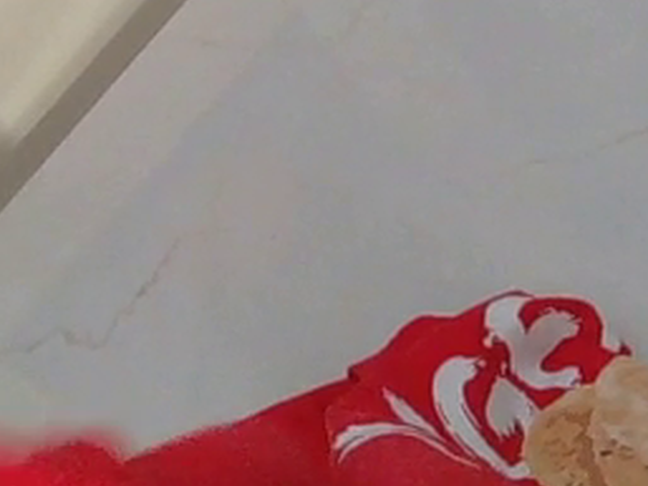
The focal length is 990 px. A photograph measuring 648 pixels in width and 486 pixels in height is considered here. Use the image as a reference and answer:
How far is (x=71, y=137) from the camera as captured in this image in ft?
2.41

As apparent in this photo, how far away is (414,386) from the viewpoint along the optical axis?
39.0 centimetres

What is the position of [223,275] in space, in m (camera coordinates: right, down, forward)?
(-0.058, 0.018, 0.561)

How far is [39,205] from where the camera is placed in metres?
0.71

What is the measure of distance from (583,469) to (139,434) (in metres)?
0.25

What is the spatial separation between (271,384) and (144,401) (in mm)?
83

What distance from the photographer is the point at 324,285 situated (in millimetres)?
517

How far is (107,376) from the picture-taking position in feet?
1.86

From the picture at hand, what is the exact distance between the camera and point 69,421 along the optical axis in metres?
0.56

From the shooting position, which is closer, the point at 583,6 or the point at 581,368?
the point at 581,368

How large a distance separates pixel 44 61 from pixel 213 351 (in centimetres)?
35.1

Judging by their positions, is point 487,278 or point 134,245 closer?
point 487,278

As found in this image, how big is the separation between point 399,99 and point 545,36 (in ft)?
0.28

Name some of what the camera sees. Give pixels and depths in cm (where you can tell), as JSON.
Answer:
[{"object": "white lettering", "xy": [525, 351], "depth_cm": 40.1}, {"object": "t-shirt", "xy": [445, 469]}]

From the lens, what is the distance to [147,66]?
73.0cm

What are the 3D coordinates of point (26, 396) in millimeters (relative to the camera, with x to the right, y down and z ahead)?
(-183, 95, 595)

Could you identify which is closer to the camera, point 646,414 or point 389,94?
point 646,414

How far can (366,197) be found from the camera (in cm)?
53.5
